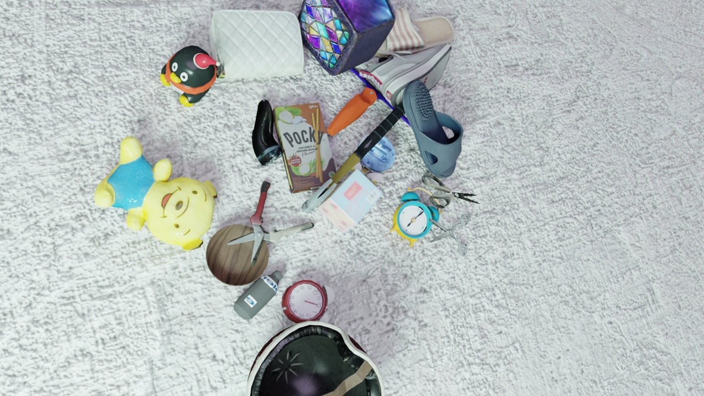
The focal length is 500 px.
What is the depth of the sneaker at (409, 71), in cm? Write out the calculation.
Edge pixels: (368, 82), (451, 45)
Real size across the view ~ 21.6 cm
Size in the image = sqrt((451 - 368)**2 + (82 - 45)**2) = 91 px
Distance = focal length * real size / size in the image = 500 * 21.6 / 91 = 118.7 cm
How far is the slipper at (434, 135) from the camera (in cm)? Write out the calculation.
Edge pixels: (413, 80), (451, 175)
Real size across the view ~ 22.3 cm
Size in the image = sqrt((451 - 413)**2 + (175 - 80)**2) = 102 px
Distance = focal length * real size / size in the image = 500 * 22.3 / 102 = 109.3 cm
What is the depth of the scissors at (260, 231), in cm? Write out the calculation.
Edge pixels: (227, 244), (313, 224)
Real size across the view ~ 17.7 cm
Size in the image = sqrt((313 - 227)**2 + (244 - 224)**2) = 88 px
Distance = focal length * real size / size in the image = 500 * 17.7 / 88 = 100.6 cm
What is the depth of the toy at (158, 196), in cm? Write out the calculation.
Edge pixels: (111, 171), (209, 228)
Real size across the view ~ 21.1 cm
Size in the image = sqrt((209 - 111)**2 + (228 - 171)**2) = 113 px
Distance = focal length * real size / size in the image = 500 * 21.1 / 113 = 93.4 cm
